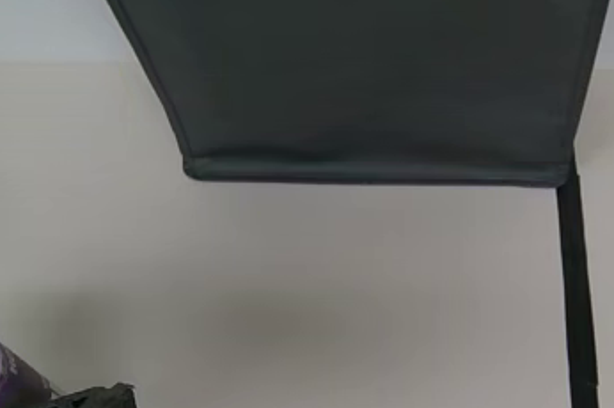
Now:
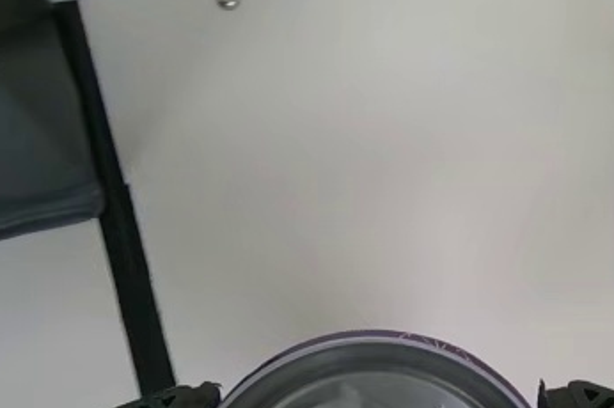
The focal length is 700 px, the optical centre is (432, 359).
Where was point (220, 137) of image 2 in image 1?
out of view
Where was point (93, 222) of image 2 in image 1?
[552, 191]
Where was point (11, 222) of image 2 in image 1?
[506, 176]
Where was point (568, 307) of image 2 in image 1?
out of view
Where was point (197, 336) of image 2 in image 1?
[609, 273]
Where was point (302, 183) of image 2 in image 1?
out of view
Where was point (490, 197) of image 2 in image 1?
out of view
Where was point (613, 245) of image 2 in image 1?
out of view
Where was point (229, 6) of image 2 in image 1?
out of view
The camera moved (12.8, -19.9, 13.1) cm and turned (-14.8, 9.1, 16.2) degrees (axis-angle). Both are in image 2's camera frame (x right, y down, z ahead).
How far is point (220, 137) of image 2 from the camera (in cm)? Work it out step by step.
Match in image 1: out of view, so can't triangulate
Estimated depth ≈ 36.9 cm
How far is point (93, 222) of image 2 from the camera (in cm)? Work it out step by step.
Match in image 1: (552, 191)
Lens distortion: small
Without the rotation = (552, 191) rotated by (14.8, -9.1, -16.2) degrees = (364, -27)
Shift in x = 364 - 93 = 271 px
Pixels from centre = 364 - 432 = -68 px
Depth = (focal length · move right - pixels from centre · move ahead) / shift = (700 · 12.8 - (-68) · 13.1) / 271 = (8960 - (-890.8)) / 271 = 9850.8 / 271 = 36.3 cm
